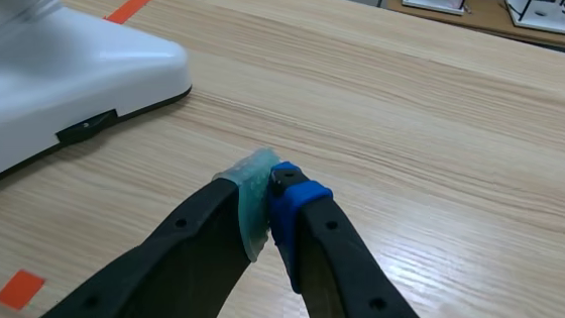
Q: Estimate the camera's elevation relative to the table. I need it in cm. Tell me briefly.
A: The lens's height over the table is 23.0cm.
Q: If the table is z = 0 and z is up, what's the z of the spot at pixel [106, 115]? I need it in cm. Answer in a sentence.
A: Relative to the table, the height of the spot at pixel [106, 115] is 2.2cm.
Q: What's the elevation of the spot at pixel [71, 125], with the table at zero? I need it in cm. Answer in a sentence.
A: Relative to the table, the height of the spot at pixel [71, 125] is 2.5cm.
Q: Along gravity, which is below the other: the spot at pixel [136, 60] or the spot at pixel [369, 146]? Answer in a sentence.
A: Of the spot at pixel [136, 60] and the spot at pixel [369, 146], the spot at pixel [369, 146] is lower.
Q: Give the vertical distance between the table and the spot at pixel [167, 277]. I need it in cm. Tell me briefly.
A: The spot at pixel [167, 277] is 15.6cm above the table.
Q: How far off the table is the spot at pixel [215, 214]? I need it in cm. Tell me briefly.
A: The spot at pixel [215, 214] is 14.8cm above the table.
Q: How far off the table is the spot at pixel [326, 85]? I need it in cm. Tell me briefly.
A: The spot at pixel [326, 85] is 0.0cm above the table.
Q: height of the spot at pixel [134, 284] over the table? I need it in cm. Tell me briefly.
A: The spot at pixel [134, 284] is 16.2cm above the table.
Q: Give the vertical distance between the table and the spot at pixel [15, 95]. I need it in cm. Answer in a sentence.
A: Relative to the table, the height of the spot at pixel [15, 95] is 5.6cm.
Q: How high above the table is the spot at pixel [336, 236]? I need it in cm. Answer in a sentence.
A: Measured up from the table, the spot at pixel [336, 236] is at 15.5cm.
